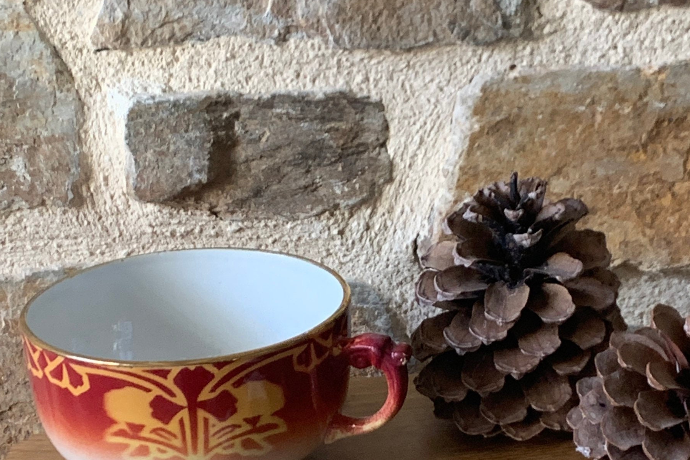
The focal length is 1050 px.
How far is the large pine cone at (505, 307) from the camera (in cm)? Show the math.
Endpoints: (514, 174), (514, 440)
Physical size: about 12.7 cm
Size in the image = 440 - 174 = 266 px
Depth = focal length * physical size / size in the image = 1050 * 12.7 / 266 = 50.1 cm
